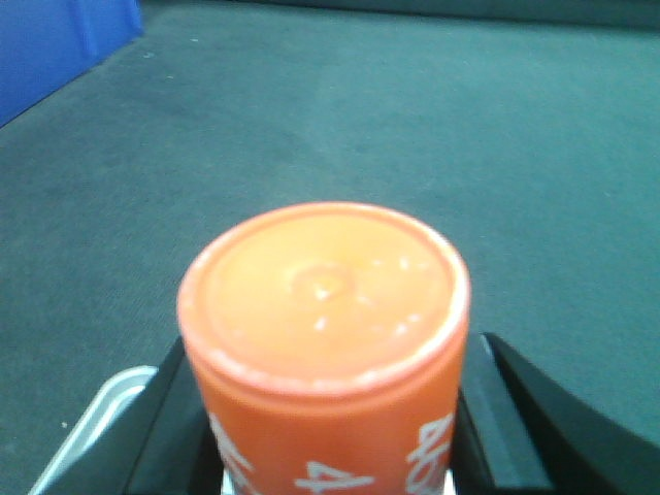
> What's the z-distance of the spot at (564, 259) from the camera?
~13.2 inches
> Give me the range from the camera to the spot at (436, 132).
~18.5 inches
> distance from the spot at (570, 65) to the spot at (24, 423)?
~24.5 inches
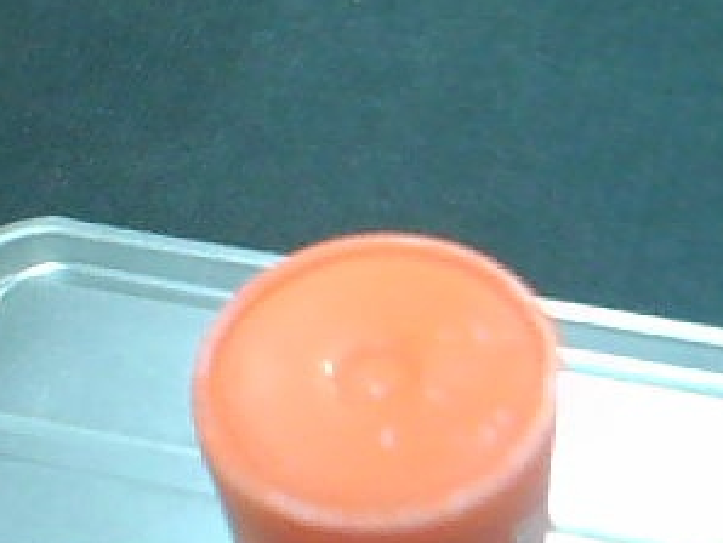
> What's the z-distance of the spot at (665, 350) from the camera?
~9.3 inches
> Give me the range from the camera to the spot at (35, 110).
~11.8 inches
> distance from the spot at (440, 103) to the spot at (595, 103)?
~1.5 inches
